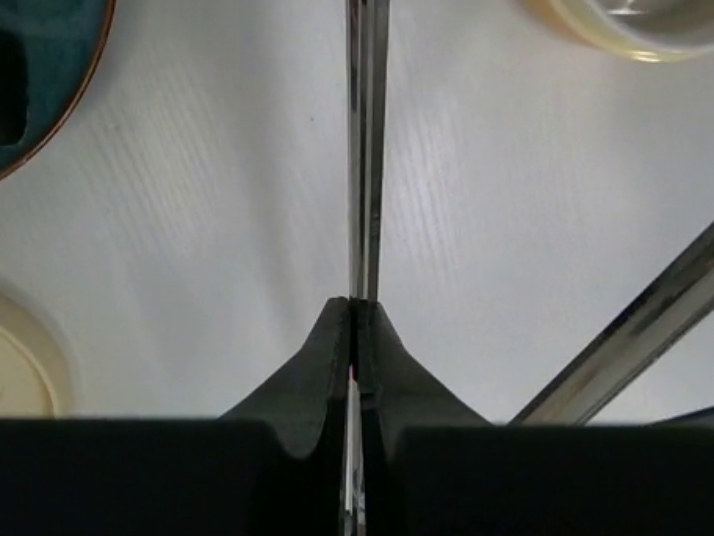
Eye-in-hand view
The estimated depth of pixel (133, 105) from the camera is twenty-four centimetres.
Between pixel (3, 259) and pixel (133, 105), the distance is nine centimetres.
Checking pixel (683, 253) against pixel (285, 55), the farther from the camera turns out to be pixel (683, 253).
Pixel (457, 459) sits three centimetres from the camera.
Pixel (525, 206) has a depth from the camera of twenty-eight centimetres.
